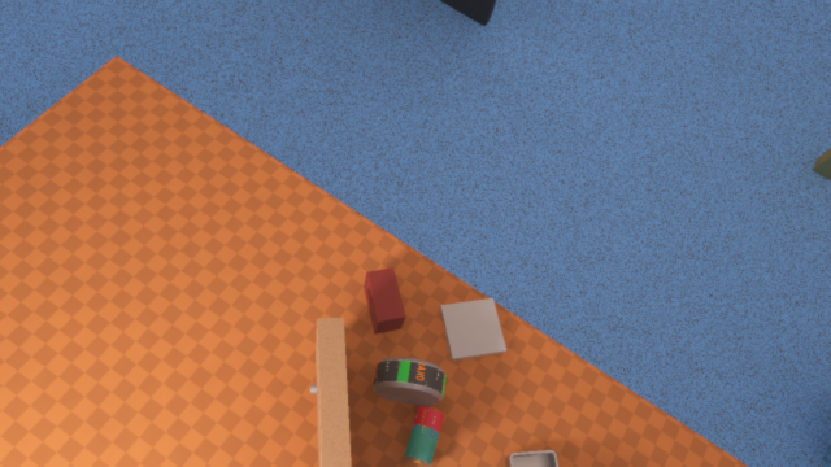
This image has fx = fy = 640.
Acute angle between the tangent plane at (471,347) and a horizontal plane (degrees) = 0°
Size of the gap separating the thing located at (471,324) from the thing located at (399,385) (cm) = 4.1 cm
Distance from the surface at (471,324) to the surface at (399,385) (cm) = 16.2 cm
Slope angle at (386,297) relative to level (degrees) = 0°
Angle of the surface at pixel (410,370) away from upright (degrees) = 84°
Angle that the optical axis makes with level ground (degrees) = 62°
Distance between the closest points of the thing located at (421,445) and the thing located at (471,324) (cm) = 7.5 cm
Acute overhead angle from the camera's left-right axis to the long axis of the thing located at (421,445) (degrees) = 73°
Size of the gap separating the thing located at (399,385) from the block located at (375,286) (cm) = 4.9 cm
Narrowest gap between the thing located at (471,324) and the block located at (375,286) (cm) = 5.8 cm
